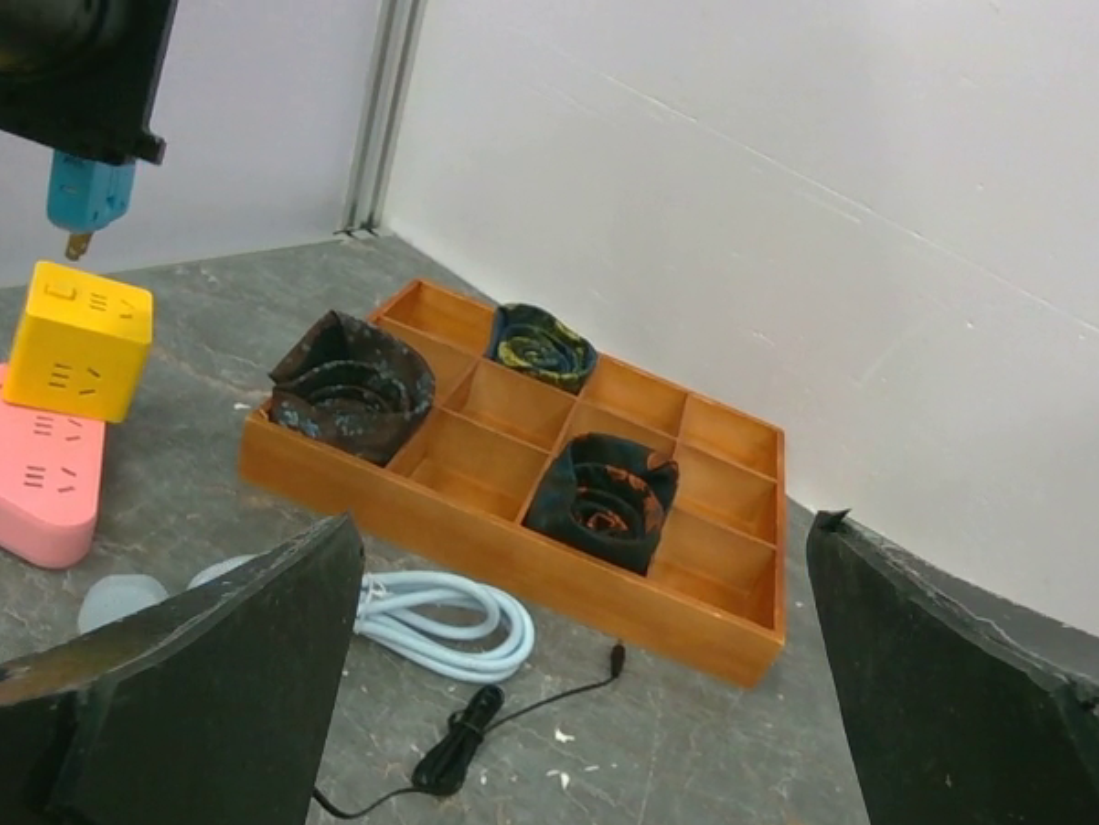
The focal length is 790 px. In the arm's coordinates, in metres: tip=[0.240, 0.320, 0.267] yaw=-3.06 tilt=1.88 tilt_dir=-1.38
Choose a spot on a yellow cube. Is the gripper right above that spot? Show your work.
Yellow cube: pixel (86, 321)
Spot straight below the gripper: below the picture
Gap right in the picture ≈ -0.228 m
Gap up in the picture ≈ 0.267 m
Picture right, in the arm's axes = (cos(yaw), sin(yaw)) = (cos(-3.06), sin(-3.06)) = (-0.997, -0.082)
Picture up, in the arm's axes = (-sin(yaw), cos(yaw)) = (0.082, -0.997)
Move = gap right × picture right + gap up × picture up = -0.228 × (-0.997, -0.082) + 0.267 × (0.082, -0.997) = (0.249, -0.248) m
New position = tip + move = (0.240, 0.320) + (0.249, -0.248) = (0.489, 0.072) m
Length of the move = √(0.249² + (-0.248)²) = 0.351 m
Lined up (within 0.02 m)? 0.351 ≥ 0.02, so no
